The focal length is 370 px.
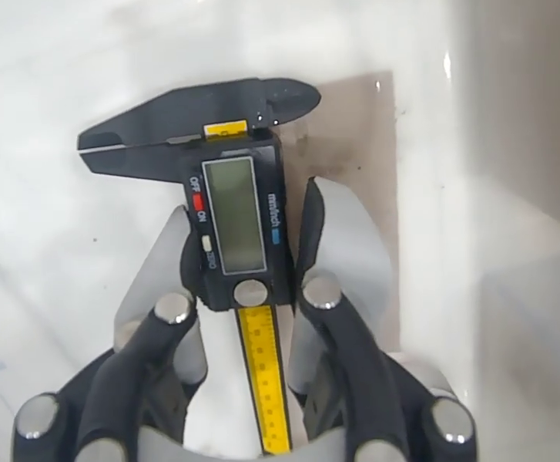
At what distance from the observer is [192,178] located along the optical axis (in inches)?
3.81

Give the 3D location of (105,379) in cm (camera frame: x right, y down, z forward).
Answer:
(-3.4, 2.9, 6.9)

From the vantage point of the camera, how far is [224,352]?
14.6cm

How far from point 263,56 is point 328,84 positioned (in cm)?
1.9

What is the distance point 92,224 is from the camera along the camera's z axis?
0.113 metres

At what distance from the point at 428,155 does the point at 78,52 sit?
0.102m

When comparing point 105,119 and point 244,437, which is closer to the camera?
point 105,119

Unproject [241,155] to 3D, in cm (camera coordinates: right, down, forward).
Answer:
(-1.0, -2.0, 9.5)

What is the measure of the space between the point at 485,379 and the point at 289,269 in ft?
0.378

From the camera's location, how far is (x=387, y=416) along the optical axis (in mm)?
66

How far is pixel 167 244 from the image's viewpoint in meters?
0.101

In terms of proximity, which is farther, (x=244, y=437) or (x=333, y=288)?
(x=244, y=437)

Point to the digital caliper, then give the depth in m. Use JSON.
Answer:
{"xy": [227, 191], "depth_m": 0.099}

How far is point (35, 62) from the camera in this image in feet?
0.288

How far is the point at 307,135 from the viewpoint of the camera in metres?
0.105

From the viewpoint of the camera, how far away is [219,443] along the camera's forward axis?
17.7 centimetres

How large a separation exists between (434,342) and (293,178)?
0.305ft
